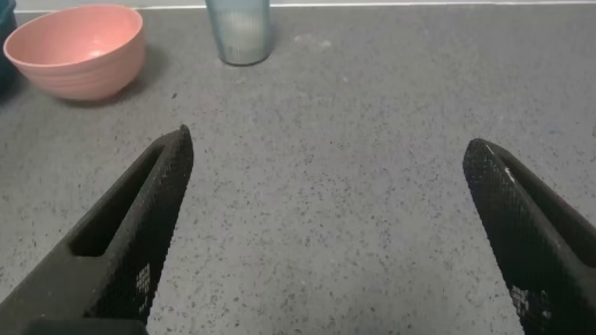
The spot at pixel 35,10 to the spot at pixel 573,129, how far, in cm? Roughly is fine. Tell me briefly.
Straight line: 82 cm.
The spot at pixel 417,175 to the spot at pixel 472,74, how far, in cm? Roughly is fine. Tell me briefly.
Straight line: 21 cm.
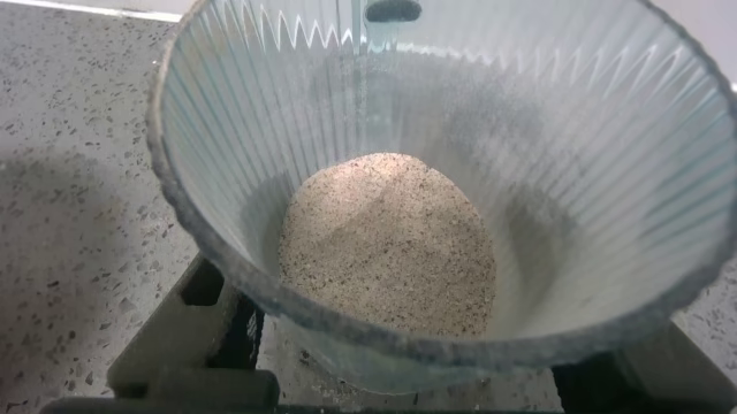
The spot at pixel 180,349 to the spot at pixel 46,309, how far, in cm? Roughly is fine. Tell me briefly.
Straight line: 11 cm.
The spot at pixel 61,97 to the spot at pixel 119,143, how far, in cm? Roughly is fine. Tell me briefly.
Straight line: 5 cm.
